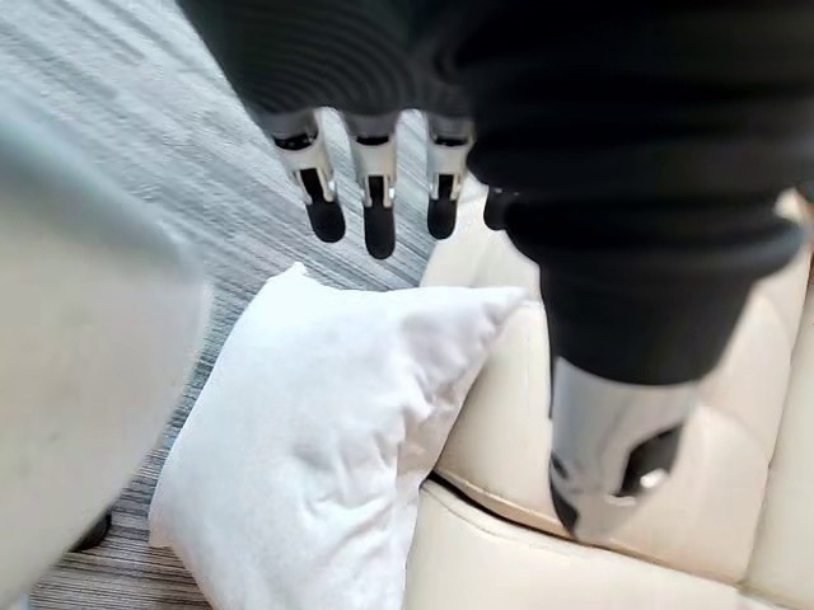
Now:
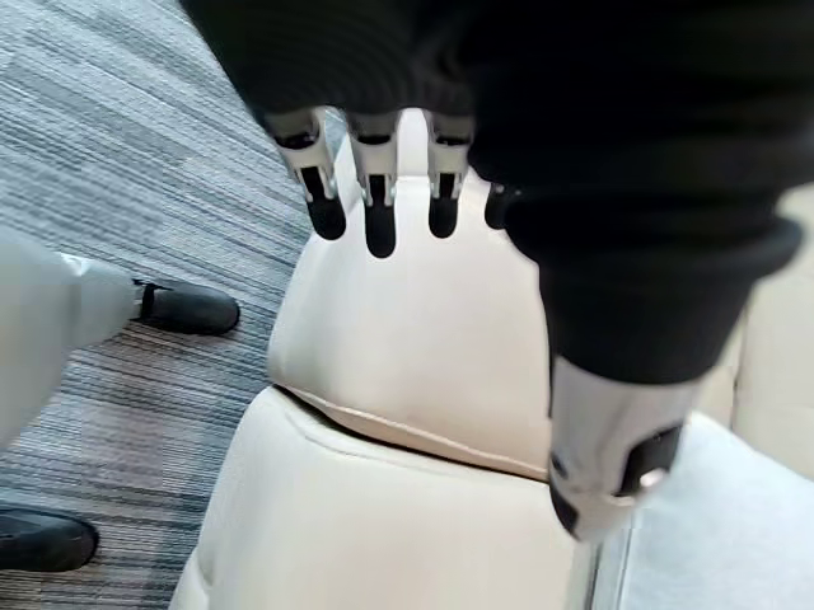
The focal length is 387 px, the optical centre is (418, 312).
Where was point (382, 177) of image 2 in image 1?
on the gripper
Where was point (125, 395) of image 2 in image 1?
hidden
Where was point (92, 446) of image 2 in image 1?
hidden
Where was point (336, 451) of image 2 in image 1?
[492, 537]
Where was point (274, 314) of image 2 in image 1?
hidden
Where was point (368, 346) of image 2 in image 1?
[520, 457]
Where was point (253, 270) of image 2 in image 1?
hidden
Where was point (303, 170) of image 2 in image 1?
on the gripper
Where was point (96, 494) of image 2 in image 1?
hidden
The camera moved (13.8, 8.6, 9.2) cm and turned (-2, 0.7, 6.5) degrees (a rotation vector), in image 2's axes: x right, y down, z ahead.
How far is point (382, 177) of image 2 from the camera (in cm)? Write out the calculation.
In image 1: it moves with the camera, so can't triangulate
Depth ~ 15.6 cm
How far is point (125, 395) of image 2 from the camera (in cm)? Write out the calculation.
In image 1: hidden, so can't triangulate
Depth ~ 51.4 cm
